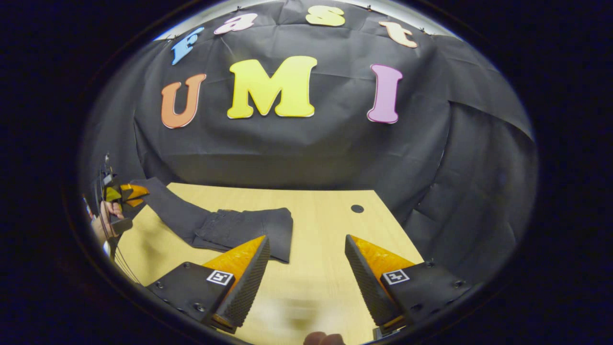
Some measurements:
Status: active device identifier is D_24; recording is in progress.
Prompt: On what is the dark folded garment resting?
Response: On the light wooden table.

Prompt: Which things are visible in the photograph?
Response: A table, a dark garment, a black fabric backdrop, colourful letters and gripper fingers are visible.

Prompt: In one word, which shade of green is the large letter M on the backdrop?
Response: Yellow

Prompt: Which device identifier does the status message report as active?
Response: The active device identifier is D_24.

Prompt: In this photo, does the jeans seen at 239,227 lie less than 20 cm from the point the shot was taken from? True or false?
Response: false

